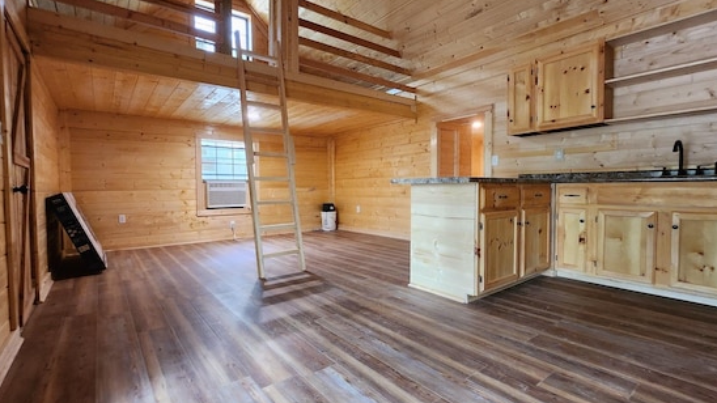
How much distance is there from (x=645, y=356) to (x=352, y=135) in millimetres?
5567

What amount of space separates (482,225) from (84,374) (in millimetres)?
2413

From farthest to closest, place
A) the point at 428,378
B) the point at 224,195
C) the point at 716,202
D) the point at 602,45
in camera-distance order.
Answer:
1. the point at 224,195
2. the point at 602,45
3. the point at 716,202
4. the point at 428,378

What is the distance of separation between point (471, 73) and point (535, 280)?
2.66m

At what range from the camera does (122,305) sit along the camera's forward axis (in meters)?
2.52

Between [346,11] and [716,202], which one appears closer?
[716,202]

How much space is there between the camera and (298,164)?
22.1ft

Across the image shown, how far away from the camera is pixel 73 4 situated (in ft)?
8.84

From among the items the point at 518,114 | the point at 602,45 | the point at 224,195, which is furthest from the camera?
the point at 224,195

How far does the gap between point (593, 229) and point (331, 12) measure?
12.9 feet

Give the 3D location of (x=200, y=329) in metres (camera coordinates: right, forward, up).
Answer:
(-0.97, 2.08, -0.78)

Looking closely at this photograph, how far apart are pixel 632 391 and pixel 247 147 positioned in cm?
312

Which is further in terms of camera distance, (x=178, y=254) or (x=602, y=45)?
(x=178, y=254)

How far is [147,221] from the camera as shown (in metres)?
5.09

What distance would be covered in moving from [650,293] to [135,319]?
381 centimetres

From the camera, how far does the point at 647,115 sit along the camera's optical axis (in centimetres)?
280

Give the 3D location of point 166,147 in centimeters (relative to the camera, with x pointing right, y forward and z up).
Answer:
(-300, 525, 86)

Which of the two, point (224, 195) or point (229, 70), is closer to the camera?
point (229, 70)

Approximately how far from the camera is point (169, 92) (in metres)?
3.72

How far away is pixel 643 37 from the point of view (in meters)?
2.90

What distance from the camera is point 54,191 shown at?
3886 mm

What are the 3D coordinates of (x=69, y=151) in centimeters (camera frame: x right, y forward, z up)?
(-391, 455, 69)

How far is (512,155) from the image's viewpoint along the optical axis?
3.95 metres
